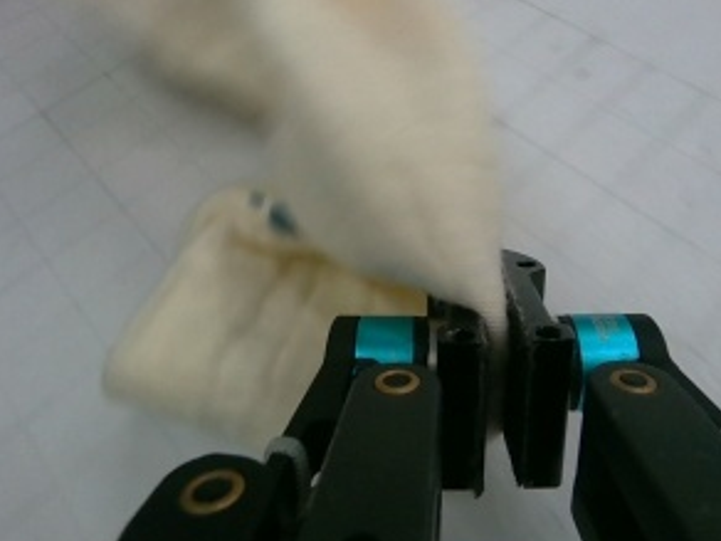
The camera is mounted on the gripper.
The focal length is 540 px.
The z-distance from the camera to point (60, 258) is 0.157 m.
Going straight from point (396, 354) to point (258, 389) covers 0.034 m.
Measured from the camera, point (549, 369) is 0.074 m away.
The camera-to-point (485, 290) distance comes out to 0.093 m.
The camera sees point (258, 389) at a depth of 0.103 m.
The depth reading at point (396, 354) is 0.081 m.
